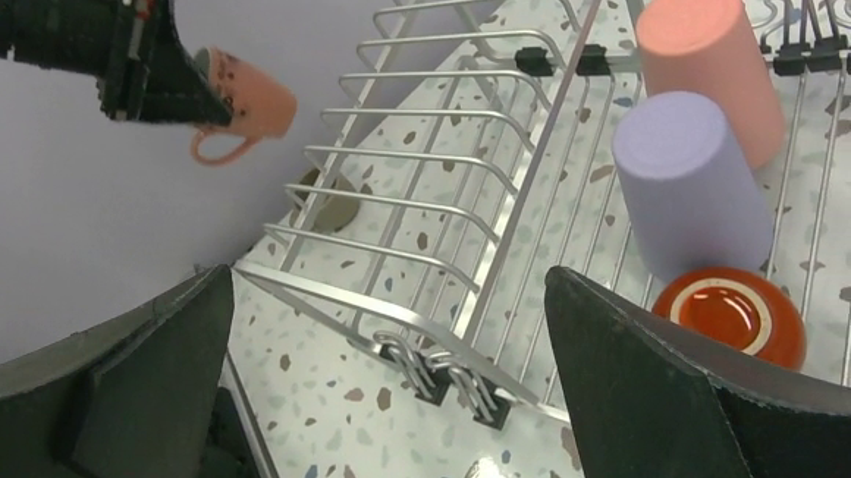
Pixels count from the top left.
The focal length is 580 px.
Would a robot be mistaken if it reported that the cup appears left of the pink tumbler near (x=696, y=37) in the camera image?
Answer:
no
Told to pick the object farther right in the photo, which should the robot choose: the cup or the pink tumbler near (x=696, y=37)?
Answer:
the pink tumbler
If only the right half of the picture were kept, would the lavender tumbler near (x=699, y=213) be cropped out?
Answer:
no
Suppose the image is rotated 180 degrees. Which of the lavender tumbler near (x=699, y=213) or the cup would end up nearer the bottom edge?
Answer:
the cup
